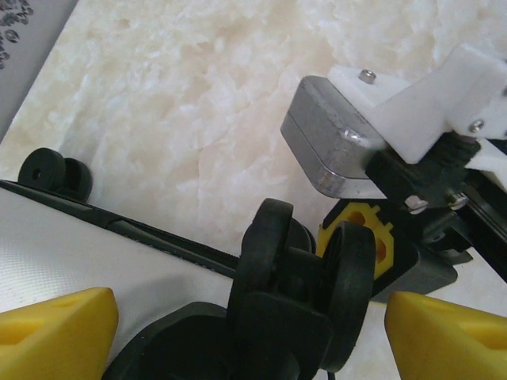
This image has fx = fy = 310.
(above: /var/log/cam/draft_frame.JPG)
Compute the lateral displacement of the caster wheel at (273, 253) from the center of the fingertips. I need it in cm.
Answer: right: 0.8 centimetres
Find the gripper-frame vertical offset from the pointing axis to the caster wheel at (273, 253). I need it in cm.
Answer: up: 0.6 centimetres
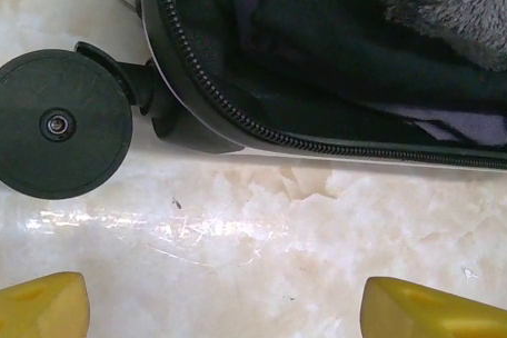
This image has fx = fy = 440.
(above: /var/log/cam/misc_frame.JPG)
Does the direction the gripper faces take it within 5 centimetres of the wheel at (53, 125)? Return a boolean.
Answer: false
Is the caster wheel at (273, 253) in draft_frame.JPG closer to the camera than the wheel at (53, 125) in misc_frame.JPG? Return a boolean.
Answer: true
